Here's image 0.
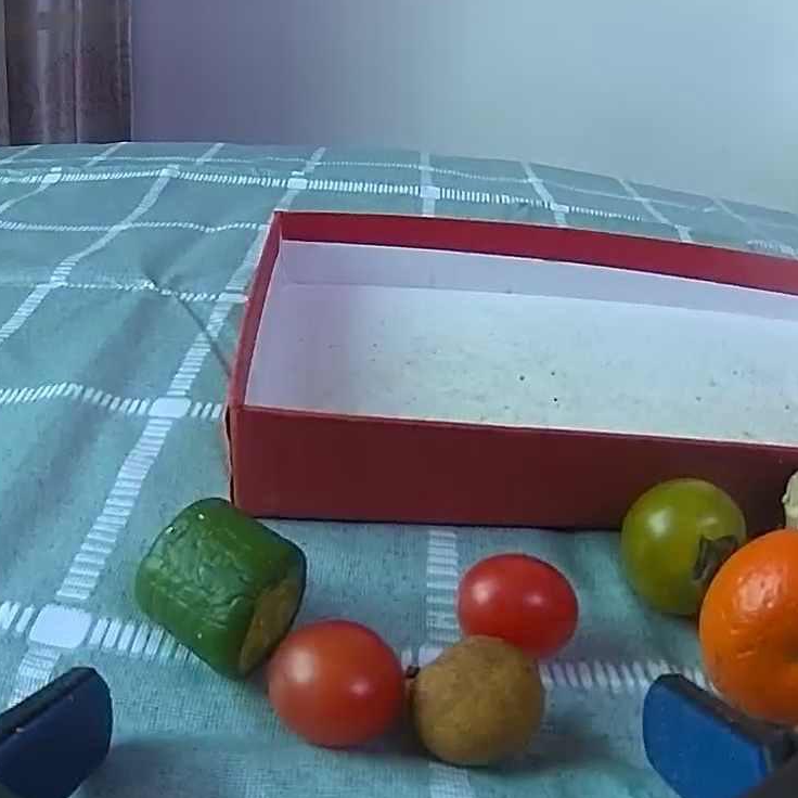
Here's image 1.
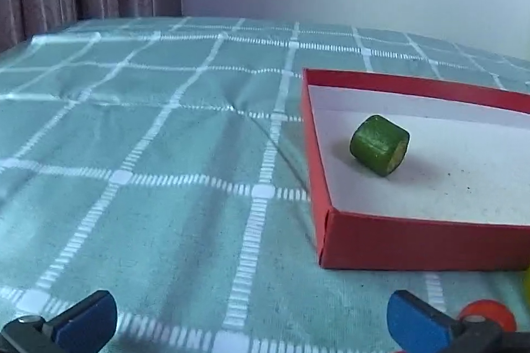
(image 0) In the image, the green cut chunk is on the left.
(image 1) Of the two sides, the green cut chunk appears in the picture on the right.
